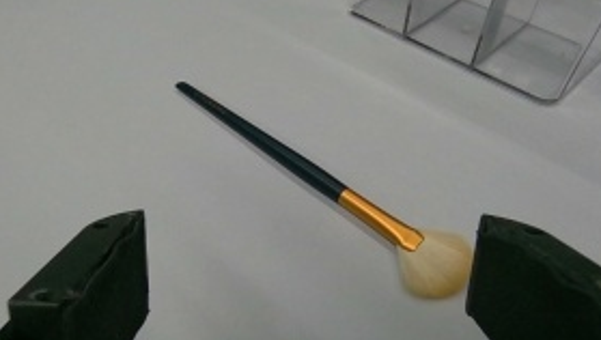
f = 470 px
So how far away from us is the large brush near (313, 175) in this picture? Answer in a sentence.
The camera depth at the large brush near (313, 175) is 19.8 centimeters.
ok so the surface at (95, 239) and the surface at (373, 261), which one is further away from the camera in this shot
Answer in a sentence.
Of the two, the surface at (95, 239) and the surface at (373, 261), the farther is the surface at (373, 261).
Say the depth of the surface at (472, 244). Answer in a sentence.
From the viewpoint of this photo, the surface at (472, 244) is 18.0 centimeters away.
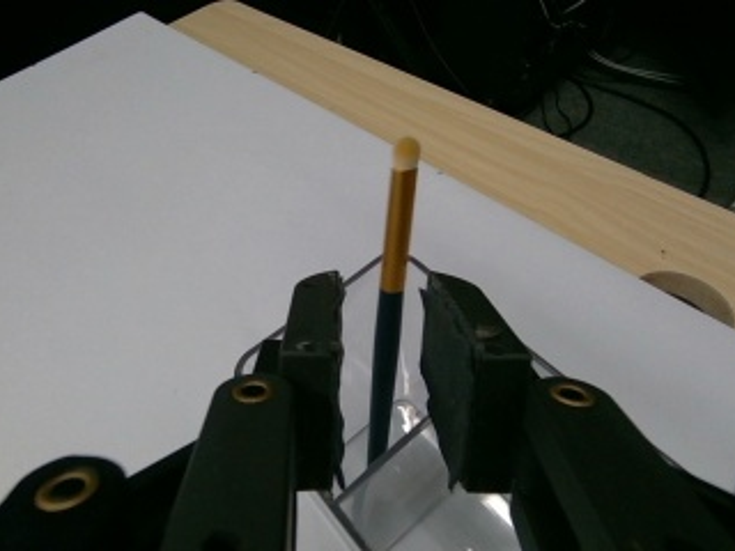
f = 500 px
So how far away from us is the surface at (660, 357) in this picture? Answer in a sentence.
The camera depth at the surface at (660, 357) is 23.5 centimeters.
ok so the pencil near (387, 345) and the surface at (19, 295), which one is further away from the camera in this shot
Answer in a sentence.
Of the two, the pencil near (387, 345) and the surface at (19, 295), the farther is the surface at (19, 295).
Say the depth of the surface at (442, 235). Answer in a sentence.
From the viewpoint of this photo, the surface at (442, 235) is 29.1 centimeters away.
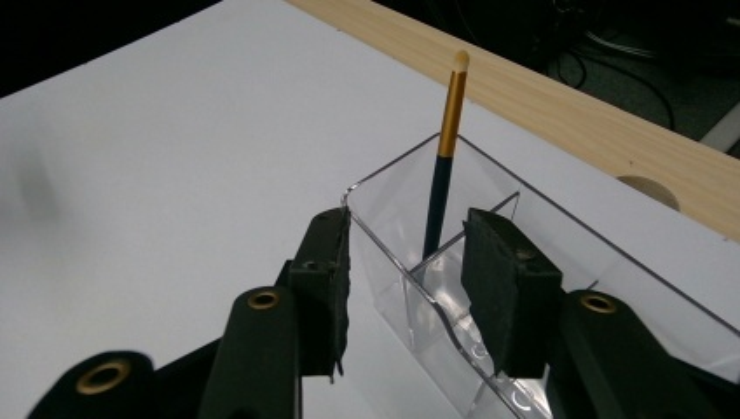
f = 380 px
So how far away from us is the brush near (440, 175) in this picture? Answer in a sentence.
The camera depth at the brush near (440, 175) is 17.0 centimeters.
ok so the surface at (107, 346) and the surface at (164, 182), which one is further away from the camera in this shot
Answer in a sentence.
Of the two, the surface at (107, 346) and the surface at (164, 182), the farther is the surface at (164, 182).
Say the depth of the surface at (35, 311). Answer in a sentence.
From the viewpoint of this photo, the surface at (35, 311) is 26.7 centimeters away.
